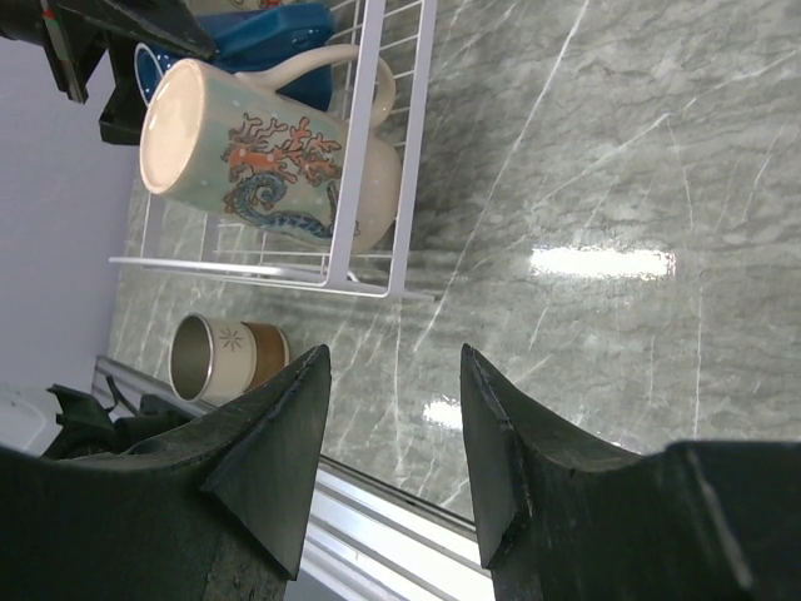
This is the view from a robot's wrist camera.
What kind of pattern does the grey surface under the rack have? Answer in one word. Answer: Marbled
From the fingertips, how far forward (along the gripper axis) is the beige mug at pixel x=263, y=162 in millimetres? Answer: Close to 141 mm.
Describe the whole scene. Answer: A pale rack holding a decorated mug and some blue drinkware stands on a shiny grey surface. A smaller cream and brown cup lies on its side nearby. Dark gripper fingers reach in from the bottom of the view, and parts of other robotic equipment show at the left.
How far is it from the fingertips to the spot at pixel x=232, y=357 in millimetres? Answer: About 308 mm.
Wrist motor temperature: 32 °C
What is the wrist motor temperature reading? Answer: 32 °C
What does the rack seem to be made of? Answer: The rack seems to be made of metal wire and bars with a pale coating.
How far do I shift left or right to line up with the beige mug at pixel x=263, y=162 in millimetres? Answer: Approximately 74 mm left.
